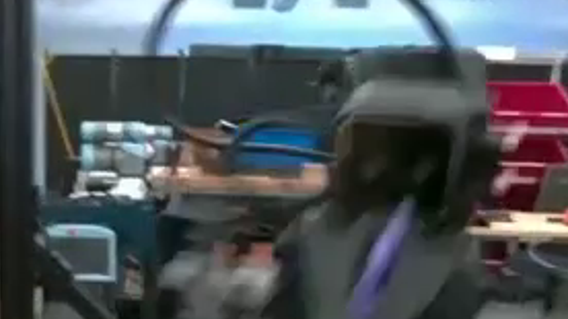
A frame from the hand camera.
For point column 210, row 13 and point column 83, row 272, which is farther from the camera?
point column 210, row 13

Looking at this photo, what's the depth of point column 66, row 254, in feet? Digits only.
8.4

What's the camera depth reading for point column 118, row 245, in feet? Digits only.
8.6

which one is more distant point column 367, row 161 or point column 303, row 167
point column 303, row 167

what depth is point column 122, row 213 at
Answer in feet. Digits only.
8.6

